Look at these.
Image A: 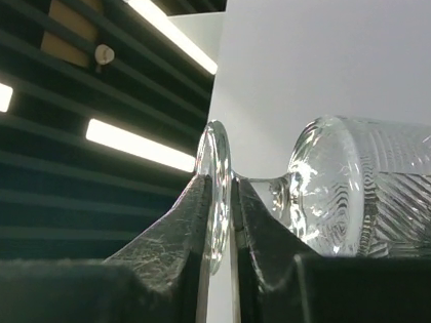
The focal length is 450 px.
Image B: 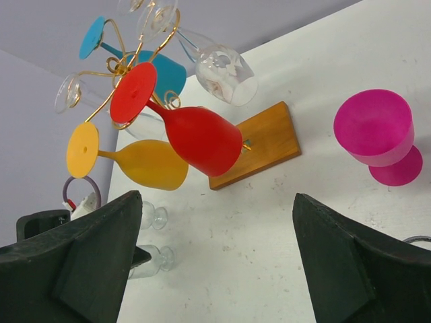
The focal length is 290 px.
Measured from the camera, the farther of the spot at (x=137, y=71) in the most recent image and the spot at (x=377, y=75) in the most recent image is the spot at (x=377, y=75) in the most recent image.
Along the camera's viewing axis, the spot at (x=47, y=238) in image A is 7.0 feet out.
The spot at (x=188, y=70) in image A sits 9.5 feet from the camera.
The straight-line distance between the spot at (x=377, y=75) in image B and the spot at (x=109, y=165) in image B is 2.6 feet.
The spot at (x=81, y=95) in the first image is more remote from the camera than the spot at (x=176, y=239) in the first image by 6.7 feet.
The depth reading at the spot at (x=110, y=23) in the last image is 2.3 feet.
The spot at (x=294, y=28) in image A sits 2.9 feet from the camera.
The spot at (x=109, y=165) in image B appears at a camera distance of 3.1 feet.
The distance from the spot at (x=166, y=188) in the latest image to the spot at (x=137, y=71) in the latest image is 0.7 feet.
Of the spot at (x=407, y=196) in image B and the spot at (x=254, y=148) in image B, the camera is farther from the spot at (x=254, y=148) in image B.
